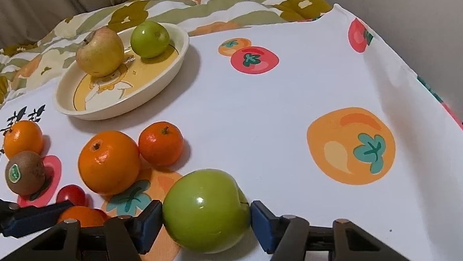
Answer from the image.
Moving the kiwi and the green apple at (205,208) only sideways so that one eclipses the other as seen from the camera, which gets eclipsed, the green apple at (205,208) or the kiwi?

the kiwi

If the green apple at (205,208) were perfectly sharp in this shot, would any blur on the kiwi come from it being in front of the focus or behind the focus?

behind the focus

Scanning sideways across the image, starting from which edge, right or left, would the kiwi turn up later?

right

The kiwi sits toward which compass direction, east or west, if this photo was taken with the camera level and looking north?

west

In image pixels, stepping by dx = x of the large apple at (101,53) minus x of the green apple at (205,208) moves you which way, right or left?

left

In standard pixel coordinates, does the green apple at (205,208) have a larger x-coordinate than the large apple at (101,53)?

yes

